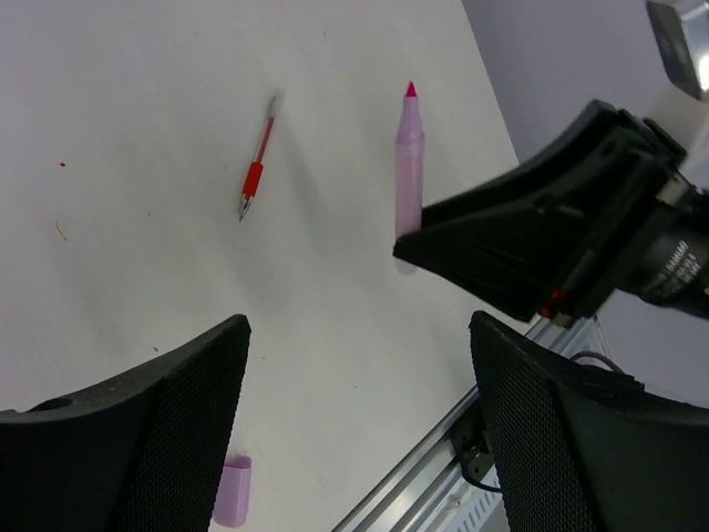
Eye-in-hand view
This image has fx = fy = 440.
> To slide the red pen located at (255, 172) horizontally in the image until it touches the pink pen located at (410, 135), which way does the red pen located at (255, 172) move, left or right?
right
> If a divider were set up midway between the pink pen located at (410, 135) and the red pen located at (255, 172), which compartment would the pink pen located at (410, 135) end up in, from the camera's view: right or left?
right
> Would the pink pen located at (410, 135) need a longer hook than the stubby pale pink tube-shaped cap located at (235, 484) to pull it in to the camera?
no
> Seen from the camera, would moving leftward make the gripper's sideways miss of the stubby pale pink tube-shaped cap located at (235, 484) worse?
no
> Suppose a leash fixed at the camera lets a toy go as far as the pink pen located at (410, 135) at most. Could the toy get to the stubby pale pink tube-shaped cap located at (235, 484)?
no
